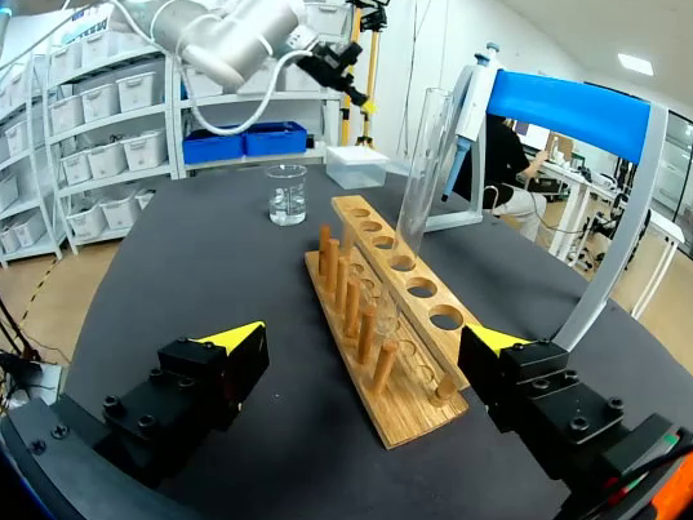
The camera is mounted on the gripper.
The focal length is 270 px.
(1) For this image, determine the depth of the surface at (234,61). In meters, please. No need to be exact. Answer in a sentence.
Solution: Looking through the camera, the surface at (234,61) is about 0.3 metres away.
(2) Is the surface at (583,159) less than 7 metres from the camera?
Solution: Yes.
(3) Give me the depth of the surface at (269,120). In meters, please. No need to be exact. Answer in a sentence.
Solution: From where the picture was taken, the surface at (269,120) is about 2.0 metres away.
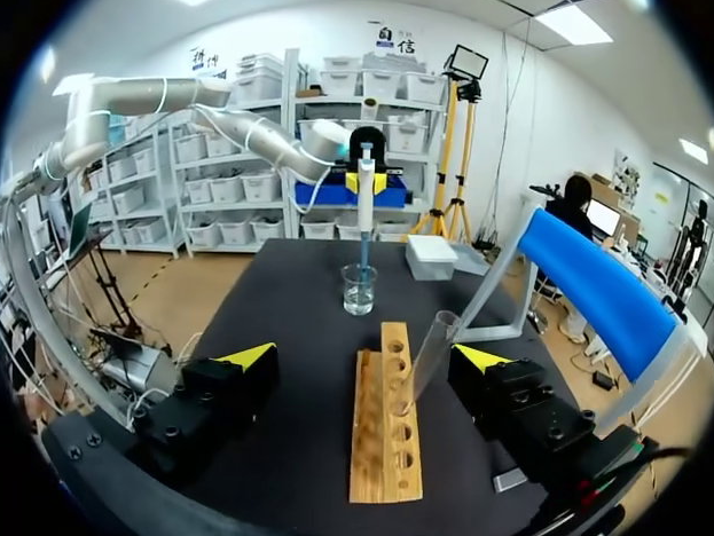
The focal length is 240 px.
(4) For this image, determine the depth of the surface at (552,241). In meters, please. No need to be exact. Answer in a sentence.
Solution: Looking through the camera, the surface at (552,241) is about 0.2 metres away.
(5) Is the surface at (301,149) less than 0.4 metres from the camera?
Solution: No.
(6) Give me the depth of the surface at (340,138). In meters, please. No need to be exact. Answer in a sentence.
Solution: From where the picture was taken, the surface at (340,138) is about 0.5 metres away.
